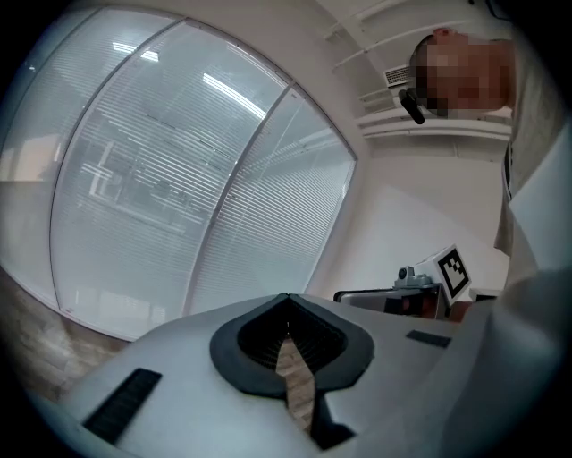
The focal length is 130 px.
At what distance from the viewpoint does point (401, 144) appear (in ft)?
4.450

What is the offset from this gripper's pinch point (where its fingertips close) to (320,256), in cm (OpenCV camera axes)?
(37.0, 24.9, 135.5)

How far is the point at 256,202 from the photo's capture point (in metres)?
0.931

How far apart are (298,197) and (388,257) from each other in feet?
3.732

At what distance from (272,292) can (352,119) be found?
85.26 inches

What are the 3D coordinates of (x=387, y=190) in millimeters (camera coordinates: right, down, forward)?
(1244, -474, 1405)

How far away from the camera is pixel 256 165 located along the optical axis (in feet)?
2.837

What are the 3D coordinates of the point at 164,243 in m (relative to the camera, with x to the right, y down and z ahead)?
(-0.716, 0.085, 0.633)

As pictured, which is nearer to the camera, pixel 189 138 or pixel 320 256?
pixel 189 138

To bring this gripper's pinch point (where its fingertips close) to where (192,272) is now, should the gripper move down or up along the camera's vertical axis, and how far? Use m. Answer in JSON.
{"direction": "down", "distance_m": 0.228}

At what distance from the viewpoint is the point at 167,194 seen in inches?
23.62

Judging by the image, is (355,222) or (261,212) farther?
(355,222)

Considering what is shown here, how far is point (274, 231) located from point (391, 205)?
4.534 feet

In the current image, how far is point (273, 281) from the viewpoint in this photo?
1162mm

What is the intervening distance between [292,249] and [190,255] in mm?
814

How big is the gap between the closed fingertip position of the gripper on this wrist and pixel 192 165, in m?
0.878

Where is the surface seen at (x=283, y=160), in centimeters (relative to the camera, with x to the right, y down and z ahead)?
(-2.2, -53.1, 97.3)

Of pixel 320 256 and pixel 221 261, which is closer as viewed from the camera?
pixel 221 261

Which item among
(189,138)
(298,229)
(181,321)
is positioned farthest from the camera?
(298,229)

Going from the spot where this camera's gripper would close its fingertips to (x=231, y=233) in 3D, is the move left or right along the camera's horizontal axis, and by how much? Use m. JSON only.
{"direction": "left", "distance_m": 0.382}

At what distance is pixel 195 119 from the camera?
57.1cm

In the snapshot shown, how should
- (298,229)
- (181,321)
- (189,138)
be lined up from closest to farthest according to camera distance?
(181,321) → (189,138) → (298,229)

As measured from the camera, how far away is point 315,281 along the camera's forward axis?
1530 mm

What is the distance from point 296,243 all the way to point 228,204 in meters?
0.685

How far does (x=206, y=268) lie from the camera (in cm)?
80.8

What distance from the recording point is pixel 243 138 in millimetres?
763

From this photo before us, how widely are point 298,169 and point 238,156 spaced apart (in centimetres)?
50.7
